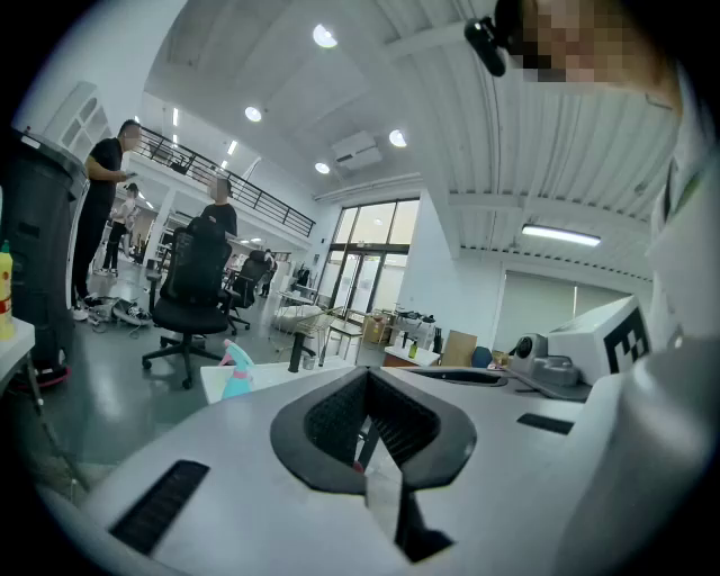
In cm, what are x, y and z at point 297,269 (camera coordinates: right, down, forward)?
(-218.9, -58.8, 556.7)

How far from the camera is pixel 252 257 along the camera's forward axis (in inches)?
81.84

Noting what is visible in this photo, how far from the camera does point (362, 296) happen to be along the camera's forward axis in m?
4.983

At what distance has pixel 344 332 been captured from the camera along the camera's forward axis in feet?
6.751

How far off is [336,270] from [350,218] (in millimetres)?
2058

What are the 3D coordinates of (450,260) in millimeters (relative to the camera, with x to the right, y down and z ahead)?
(2051, -607, 3639)

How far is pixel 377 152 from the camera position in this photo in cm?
407.2

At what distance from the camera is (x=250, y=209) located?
4.587m

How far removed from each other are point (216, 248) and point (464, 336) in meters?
4.052

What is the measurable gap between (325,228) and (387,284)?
3284 mm

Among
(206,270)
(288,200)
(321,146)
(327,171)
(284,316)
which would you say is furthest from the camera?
(288,200)

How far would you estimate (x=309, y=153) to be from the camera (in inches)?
182.28

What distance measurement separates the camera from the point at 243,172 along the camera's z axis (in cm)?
483.4

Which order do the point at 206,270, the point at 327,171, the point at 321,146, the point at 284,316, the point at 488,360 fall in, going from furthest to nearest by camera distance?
the point at 327,171 > the point at 321,146 > the point at 488,360 > the point at 284,316 > the point at 206,270

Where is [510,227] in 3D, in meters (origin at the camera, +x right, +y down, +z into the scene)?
(2.421, -0.962, 2.167)

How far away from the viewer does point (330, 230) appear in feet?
19.742

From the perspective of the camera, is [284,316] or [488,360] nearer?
[284,316]

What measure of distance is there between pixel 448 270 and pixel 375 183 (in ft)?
11.483

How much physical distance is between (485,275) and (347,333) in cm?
317.1

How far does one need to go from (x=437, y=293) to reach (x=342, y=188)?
4.797 m

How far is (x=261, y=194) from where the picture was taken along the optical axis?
4921 mm

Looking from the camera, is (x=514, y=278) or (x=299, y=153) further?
(x=299, y=153)

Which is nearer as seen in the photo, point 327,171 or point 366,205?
point 327,171
